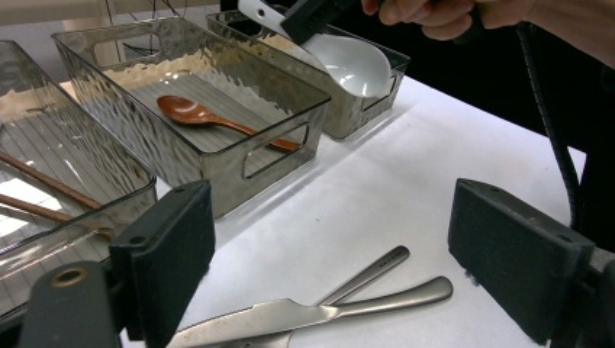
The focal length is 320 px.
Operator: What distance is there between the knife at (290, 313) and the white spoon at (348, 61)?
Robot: Roughly 19.6 centimetres
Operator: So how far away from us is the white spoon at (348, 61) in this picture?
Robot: Roughly 25.3 centimetres
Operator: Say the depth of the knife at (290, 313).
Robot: Roughly 21.7 centimetres
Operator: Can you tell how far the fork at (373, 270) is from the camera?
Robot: Roughly 26.2 centimetres
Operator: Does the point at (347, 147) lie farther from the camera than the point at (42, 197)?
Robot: Yes
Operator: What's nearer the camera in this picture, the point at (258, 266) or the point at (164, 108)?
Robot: The point at (258, 266)
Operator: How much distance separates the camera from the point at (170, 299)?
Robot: Roughly 7.0 centimetres
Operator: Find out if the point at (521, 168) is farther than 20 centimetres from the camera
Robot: Yes
